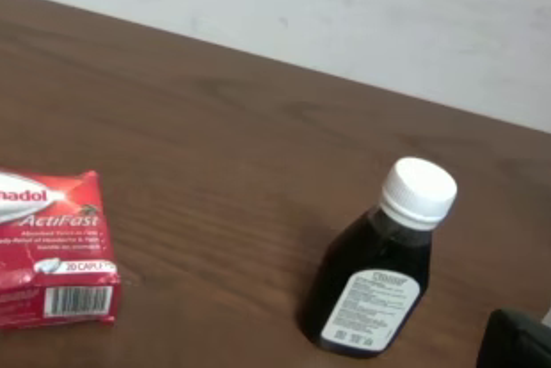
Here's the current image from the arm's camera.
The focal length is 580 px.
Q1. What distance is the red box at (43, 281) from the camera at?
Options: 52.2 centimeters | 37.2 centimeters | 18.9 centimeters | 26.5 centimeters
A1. 26.5 centimeters

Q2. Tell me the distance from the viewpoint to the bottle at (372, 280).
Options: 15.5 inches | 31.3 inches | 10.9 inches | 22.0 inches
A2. 10.9 inches

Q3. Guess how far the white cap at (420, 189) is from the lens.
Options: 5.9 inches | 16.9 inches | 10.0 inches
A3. 10.0 inches

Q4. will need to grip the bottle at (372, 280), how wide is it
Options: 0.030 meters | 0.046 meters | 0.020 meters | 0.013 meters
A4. 0.046 meters

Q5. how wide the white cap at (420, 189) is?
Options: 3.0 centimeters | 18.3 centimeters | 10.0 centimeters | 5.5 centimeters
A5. 3.0 centimeters

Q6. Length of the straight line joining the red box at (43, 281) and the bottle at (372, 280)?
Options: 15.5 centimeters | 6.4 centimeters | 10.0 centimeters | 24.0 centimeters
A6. 15.5 centimeters

